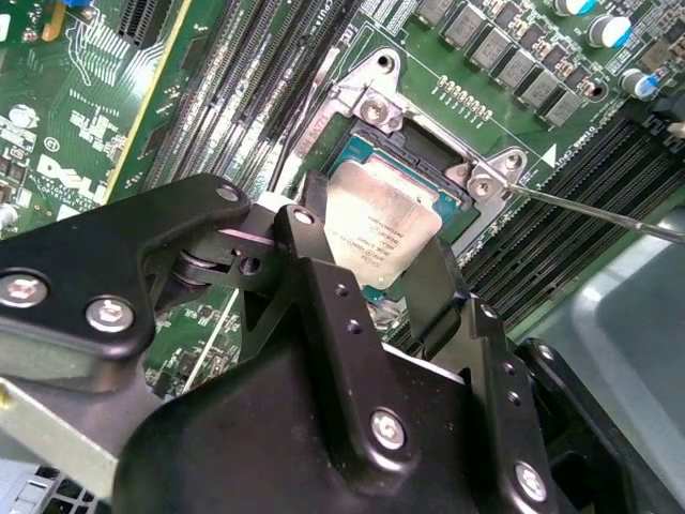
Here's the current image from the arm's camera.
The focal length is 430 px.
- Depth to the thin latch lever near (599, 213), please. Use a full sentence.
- The thin latch lever near (599, 213) is at a depth of 112 mm.
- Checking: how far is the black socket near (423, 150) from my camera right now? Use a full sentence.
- From the lens, the black socket near (423, 150) is about 147 mm away.
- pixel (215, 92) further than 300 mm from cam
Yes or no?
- no
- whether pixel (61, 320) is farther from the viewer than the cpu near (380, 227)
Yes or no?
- no
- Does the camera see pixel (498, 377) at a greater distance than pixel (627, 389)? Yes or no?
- no
